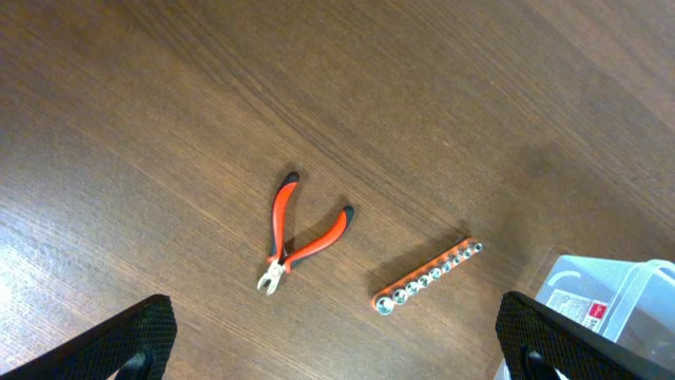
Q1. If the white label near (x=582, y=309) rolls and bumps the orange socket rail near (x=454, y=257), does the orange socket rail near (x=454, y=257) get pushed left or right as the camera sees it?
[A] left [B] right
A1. A

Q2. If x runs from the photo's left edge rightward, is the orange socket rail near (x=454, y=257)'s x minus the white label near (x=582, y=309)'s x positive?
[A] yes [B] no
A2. B

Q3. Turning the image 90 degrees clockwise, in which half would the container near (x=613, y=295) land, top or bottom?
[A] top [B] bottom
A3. B

